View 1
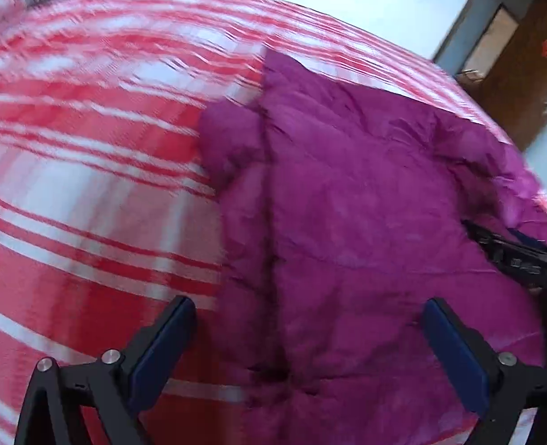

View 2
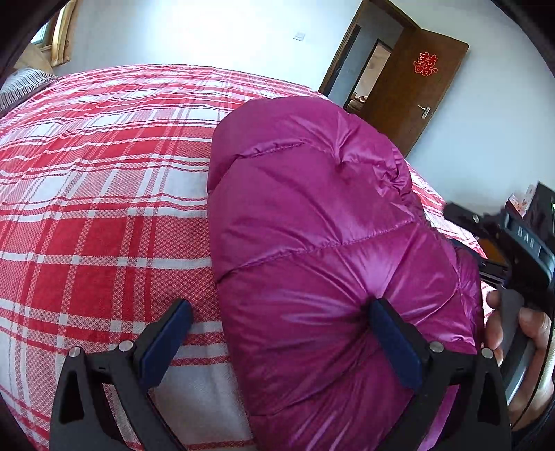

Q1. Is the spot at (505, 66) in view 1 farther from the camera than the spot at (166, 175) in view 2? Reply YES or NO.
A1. YES

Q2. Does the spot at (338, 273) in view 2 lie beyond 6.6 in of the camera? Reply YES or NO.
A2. NO

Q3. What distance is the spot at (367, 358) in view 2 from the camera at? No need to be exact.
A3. 3 in

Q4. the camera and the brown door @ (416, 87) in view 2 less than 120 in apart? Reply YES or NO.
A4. YES

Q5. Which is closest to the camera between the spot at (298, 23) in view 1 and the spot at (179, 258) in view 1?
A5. the spot at (179, 258) in view 1

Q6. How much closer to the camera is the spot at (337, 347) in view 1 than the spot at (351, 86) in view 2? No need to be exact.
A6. 118 in

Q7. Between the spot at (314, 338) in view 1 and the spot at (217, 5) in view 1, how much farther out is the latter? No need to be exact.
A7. 17 in

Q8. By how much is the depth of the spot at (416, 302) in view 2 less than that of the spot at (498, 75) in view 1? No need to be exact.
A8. 62 in

